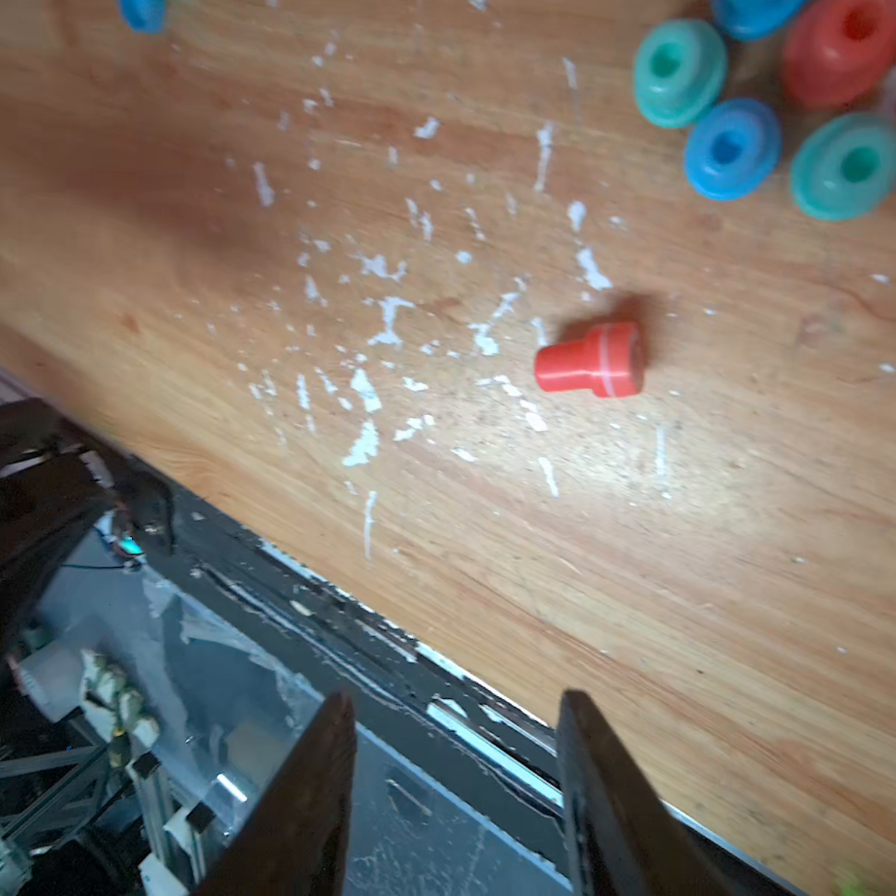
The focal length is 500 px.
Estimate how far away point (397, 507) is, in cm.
29.5
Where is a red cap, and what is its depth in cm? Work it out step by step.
Location: (599, 362)
Edges: (535, 363), (644, 358)
Size in pixels = sqrt((644 - 535)^2 + (363 - 358)^2) = 109 px
Actual size ≈ 4.2 cm
Depth = focal length * actual size / size in pixels = 500 * 4.2 / 109 = 19.3 cm
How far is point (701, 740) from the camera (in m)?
0.248
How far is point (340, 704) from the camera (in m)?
0.091
